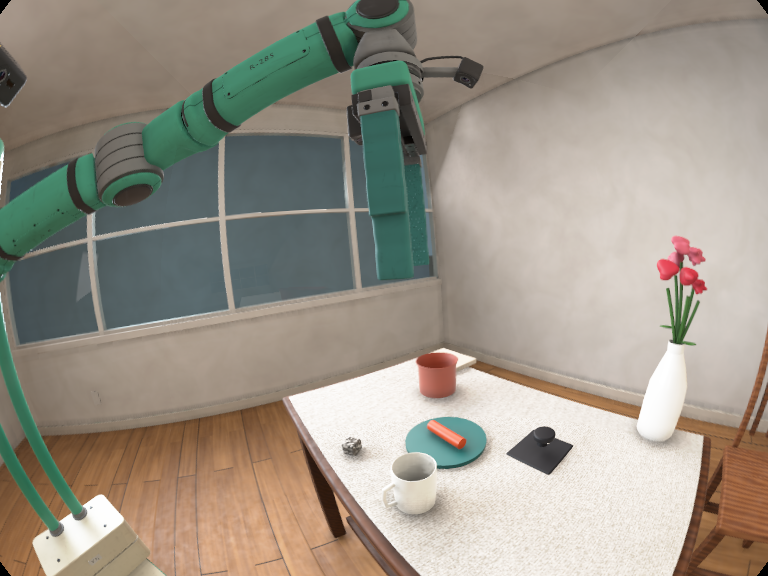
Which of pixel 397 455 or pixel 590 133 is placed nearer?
pixel 397 455

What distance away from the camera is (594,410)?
1.741ft

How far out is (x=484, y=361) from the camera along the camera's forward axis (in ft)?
8.717

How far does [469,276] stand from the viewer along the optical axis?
274.4 cm

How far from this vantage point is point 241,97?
24.3cm

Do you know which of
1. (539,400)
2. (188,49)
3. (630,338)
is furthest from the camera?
(630,338)

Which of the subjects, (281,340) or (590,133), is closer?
(590,133)

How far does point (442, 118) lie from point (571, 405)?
9.712 ft

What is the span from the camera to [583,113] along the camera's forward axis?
142.4cm

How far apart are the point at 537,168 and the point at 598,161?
0.529 m

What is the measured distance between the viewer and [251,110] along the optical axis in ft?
0.878

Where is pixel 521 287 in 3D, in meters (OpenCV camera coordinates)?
(1.174, -0.004, 2.234)

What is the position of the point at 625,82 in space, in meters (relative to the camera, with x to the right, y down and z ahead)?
(1.642, -1.397, 1.055)

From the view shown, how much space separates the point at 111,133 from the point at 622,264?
2.330 meters

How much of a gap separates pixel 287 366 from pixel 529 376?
212.1cm

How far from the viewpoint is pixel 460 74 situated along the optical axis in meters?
0.226

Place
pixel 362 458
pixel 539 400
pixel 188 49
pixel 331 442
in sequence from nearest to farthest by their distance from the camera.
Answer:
pixel 362 458
pixel 331 442
pixel 539 400
pixel 188 49

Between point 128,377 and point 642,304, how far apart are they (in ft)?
12.582

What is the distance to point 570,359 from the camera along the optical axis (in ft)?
6.152

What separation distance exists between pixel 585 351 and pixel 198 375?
3.051 meters

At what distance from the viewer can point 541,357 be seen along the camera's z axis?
2.118m

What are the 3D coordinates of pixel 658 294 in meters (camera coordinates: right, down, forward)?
(1.779, 0.042, 1.230)

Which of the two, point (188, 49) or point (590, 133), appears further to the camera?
point (590, 133)
